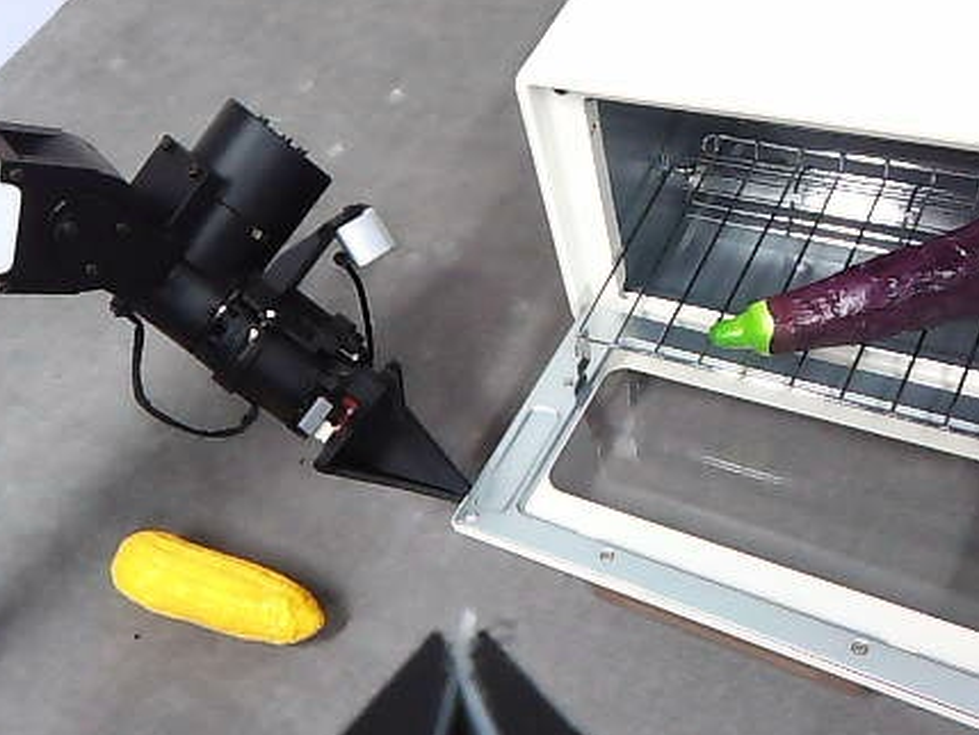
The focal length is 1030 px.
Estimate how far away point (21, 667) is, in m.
0.603
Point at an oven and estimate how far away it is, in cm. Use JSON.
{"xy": [772, 101], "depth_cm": 41.8}
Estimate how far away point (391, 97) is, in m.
0.813
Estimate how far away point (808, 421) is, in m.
0.568
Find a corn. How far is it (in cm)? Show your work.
Location: (183, 580)
Edge pixels: (206, 625), (230, 556)
Size in the image = sqrt((230 - 206)**2 + (625 - 556)**2) = 73 px
Actual size ~ 3.9 cm
Depth = focal length * actual size / size in the image = 1030 * 3.9 / 73 = 55.0 cm
